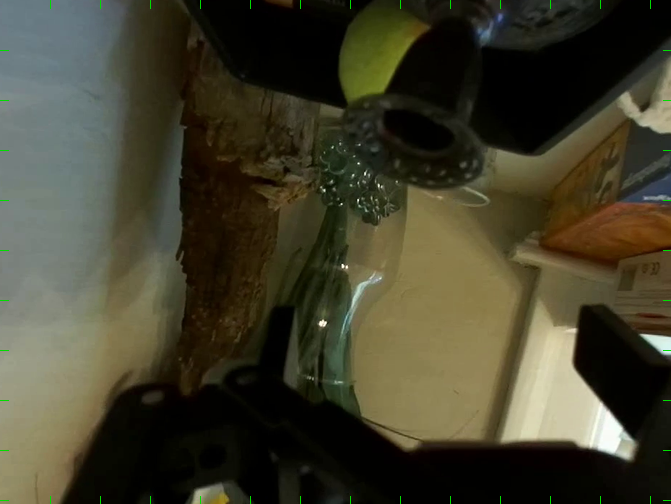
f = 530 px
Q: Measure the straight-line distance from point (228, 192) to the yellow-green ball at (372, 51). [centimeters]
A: 12.8 cm
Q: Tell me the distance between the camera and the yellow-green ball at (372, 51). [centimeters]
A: 22.3 cm
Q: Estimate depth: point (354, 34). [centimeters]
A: 23.1 cm
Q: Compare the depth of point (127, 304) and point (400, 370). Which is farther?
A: Point (400, 370)
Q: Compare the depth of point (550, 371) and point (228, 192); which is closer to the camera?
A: Point (228, 192)
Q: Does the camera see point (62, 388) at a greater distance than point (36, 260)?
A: Yes
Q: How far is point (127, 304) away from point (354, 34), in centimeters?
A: 23.9 cm
